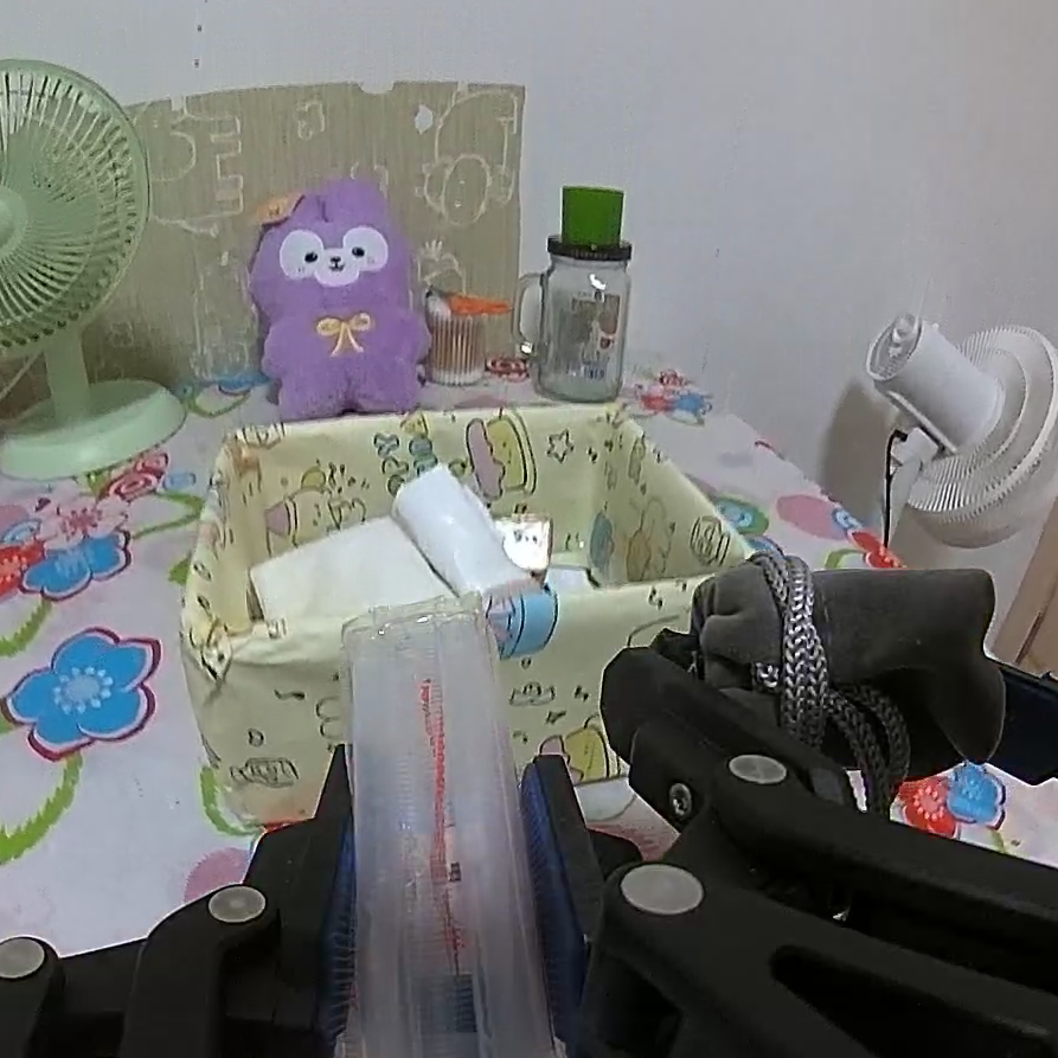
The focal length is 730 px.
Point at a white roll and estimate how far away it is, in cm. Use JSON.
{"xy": [450, 525], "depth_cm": 28.1}
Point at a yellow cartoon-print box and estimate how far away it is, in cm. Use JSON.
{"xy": [583, 466], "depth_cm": 35.9}
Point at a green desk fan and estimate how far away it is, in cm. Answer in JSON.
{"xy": [4, 193], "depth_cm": 35.1}
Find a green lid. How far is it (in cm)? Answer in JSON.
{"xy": [589, 209], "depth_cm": 52.6}
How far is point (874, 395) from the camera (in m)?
0.833
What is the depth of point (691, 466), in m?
0.516
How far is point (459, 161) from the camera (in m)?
0.604
